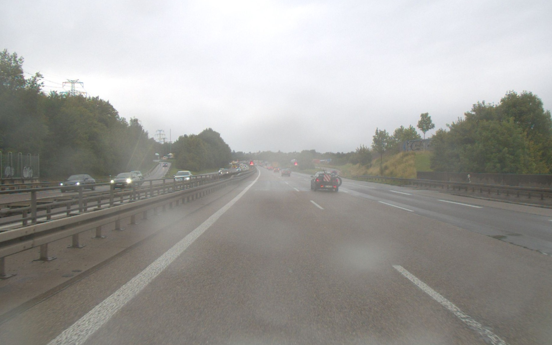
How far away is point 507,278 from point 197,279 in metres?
4.55

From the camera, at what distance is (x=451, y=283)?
7283 mm

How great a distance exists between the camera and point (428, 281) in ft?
23.7

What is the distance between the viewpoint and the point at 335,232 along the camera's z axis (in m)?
12.8

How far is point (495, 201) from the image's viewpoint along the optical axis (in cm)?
2718

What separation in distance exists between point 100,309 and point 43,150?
65.1 m

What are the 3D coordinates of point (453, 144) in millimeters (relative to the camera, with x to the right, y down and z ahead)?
(18108, -2730, 52007)

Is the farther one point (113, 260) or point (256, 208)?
point (256, 208)

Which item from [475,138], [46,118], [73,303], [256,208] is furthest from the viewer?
[46,118]

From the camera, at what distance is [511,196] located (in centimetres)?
3009

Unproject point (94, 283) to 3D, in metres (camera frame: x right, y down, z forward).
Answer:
(-2.48, 1.45, 7.03)

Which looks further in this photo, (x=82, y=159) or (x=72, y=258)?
(x=82, y=159)

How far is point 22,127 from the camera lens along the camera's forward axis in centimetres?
5564

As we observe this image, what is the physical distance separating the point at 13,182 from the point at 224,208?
38.6 m

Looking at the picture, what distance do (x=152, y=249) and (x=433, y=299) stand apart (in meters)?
5.83

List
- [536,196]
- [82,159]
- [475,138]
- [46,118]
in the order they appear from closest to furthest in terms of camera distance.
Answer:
[536,196] < [475,138] < [46,118] < [82,159]

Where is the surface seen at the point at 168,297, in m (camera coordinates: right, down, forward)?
(-1.33, 1.47, 6.37)

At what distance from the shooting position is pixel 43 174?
64614 mm

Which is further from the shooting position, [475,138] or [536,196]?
[475,138]

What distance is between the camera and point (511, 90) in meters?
55.4

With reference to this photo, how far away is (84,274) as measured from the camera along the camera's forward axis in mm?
7391

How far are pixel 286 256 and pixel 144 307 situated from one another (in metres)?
3.76

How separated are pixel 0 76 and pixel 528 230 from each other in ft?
184
